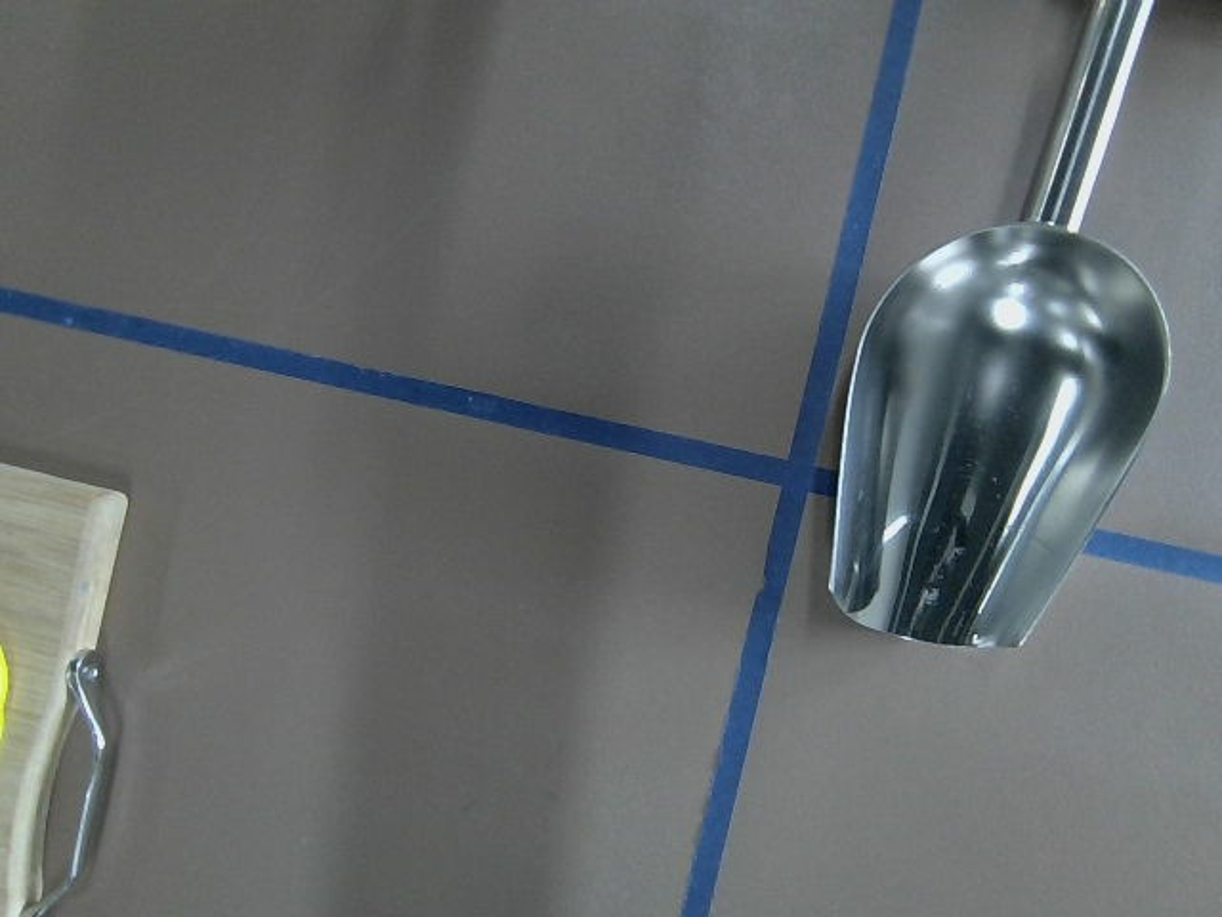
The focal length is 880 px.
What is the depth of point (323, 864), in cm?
34.1
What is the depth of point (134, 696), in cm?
34.5
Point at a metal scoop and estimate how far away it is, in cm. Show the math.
Position in the image: (1016, 354)
Opposite edges: (918, 263), (1161, 395)
Apparent size = sqrt((1161 - 918)**2 + (395 - 263)**2) = 277 px
Physical size ~ 8.9 cm
Distance from the camera = focal length * physical size / apparent size = 880 * 8.9 / 277 = 28.3 cm
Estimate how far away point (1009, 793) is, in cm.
32.5
